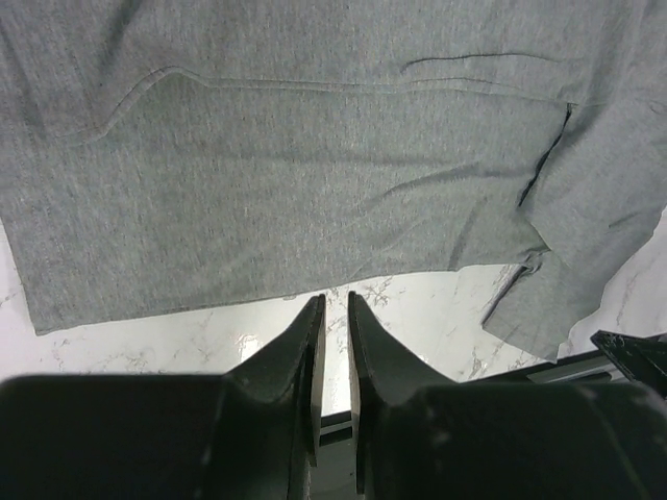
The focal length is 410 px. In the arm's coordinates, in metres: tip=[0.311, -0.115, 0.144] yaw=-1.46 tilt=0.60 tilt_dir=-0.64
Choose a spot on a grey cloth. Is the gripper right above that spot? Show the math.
Grey cloth: at (323, 145)
Where the gripper would land: (247, 198)
Error right in the picture ≈ 0.051 m
Error up in the picture ≈ 0.028 m
Picture right, in the arm's axes = (cos(yaw), sin(yaw)) = (cos(-1.46), sin(-1.46)) = (0.111, -0.994)
Picture up, in the arm's axes = (-sin(yaw), cos(yaw)) = (0.994, 0.111)
Move = error right * picture right + error up * picture up = 0.051 * (0.111, -0.994) + 0.028 * (0.994, 0.111) = (0.033, -0.048) m
Target = tip + move = (0.311, -0.115) + (0.033, -0.048) = (0.344, -0.163) m
Length of the move = sqrt(0.033^2 + (-0.048)^2) = 0.058 m
Lined up (within 0.02 m)? 0.058 >= 0.02, so no
